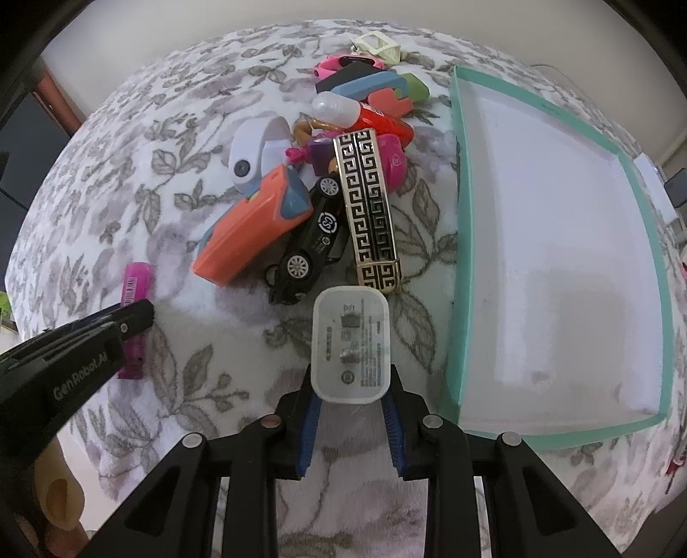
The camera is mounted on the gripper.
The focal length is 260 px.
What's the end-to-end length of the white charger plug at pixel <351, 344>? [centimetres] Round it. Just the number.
4
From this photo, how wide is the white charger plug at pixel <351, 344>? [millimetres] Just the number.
27
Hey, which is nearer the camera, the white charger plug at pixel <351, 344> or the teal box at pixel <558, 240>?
white charger plug
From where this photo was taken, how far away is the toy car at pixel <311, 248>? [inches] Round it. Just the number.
4
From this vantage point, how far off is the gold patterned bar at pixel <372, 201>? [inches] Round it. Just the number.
4
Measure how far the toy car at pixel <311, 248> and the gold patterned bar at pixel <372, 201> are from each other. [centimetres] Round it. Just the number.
3
